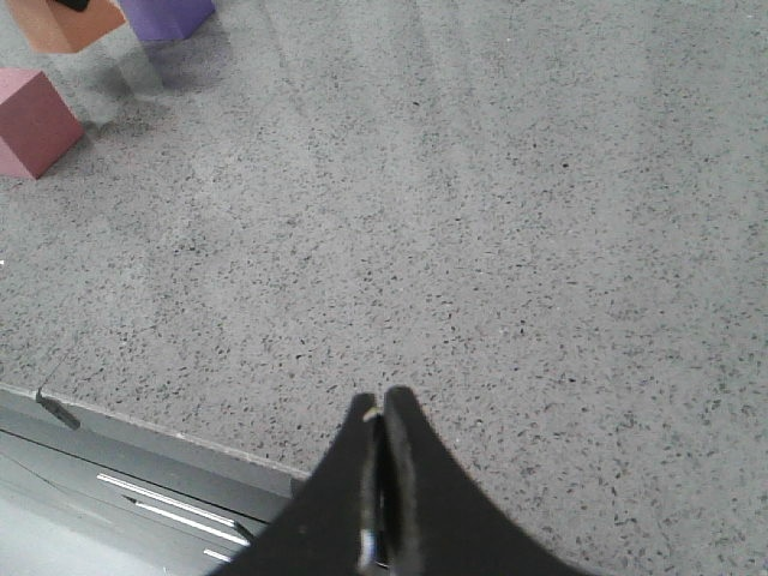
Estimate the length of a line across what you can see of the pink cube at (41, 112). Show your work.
True size ≈ 7.7 cm
Edge pixels: (41, 72), (41, 174)
Size in the image = 174 - 72 = 102 px
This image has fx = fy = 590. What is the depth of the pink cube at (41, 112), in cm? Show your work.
Distance from the camera = focal length · true size / size in the image = 590 · 7.7 / 102 = 44.5 cm
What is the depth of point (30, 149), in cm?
45.6
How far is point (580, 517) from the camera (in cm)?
22.3
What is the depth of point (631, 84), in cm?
38.8
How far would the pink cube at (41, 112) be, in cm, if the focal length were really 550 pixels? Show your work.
Distance from the camera = focal length · true size / size in the image = 550 · 7.7 / 102 = 41.5 cm
